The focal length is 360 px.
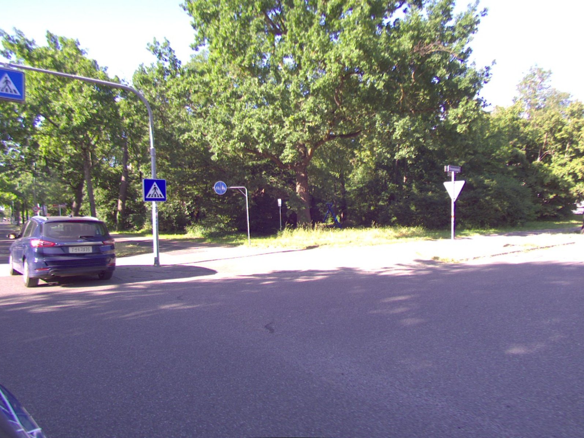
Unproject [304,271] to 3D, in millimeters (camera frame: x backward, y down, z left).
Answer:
(-10822, 1521, -384)

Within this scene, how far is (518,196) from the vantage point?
28305 millimetres

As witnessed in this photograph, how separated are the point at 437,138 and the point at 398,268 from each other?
1270 centimetres

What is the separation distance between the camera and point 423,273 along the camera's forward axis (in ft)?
32.4

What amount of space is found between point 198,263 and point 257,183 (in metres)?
11.5

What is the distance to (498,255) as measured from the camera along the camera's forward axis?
14.0 m

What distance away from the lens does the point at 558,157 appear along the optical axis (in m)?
37.6

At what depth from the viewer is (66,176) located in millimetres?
34338

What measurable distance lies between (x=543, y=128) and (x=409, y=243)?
91.5ft

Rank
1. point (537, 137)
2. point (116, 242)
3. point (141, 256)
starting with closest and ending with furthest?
point (116, 242) → point (141, 256) → point (537, 137)

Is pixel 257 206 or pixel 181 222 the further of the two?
pixel 181 222

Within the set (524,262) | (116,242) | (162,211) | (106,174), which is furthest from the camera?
(106,174)

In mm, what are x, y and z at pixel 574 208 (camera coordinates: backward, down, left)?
(-41396, -1146, -32209)

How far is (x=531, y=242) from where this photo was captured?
1769 centimetres

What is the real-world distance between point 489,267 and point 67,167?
121ft

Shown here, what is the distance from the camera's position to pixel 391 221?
2978 centimetres

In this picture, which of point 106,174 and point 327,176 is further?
point 106,174

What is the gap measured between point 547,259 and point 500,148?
21782 millimetres

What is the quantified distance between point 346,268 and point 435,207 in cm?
1893

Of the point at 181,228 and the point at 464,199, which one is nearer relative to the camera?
the point at 464,199

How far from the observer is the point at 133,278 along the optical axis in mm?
9866

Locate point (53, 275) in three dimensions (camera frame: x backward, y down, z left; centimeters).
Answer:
(-742, 111, 484)

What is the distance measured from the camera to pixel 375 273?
1024 centimetres
